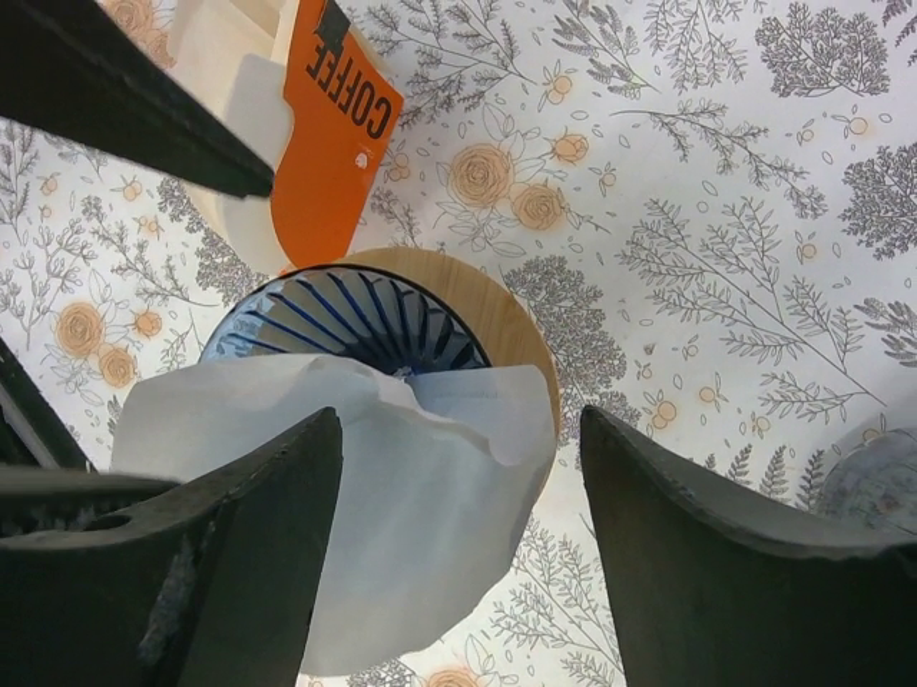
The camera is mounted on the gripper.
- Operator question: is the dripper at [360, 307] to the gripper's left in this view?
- yes
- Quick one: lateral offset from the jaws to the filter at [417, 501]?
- From here, 0.009 metres to the left.
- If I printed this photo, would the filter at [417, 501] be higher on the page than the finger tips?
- No.
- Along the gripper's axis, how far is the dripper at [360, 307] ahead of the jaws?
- It's 0.030 metres.
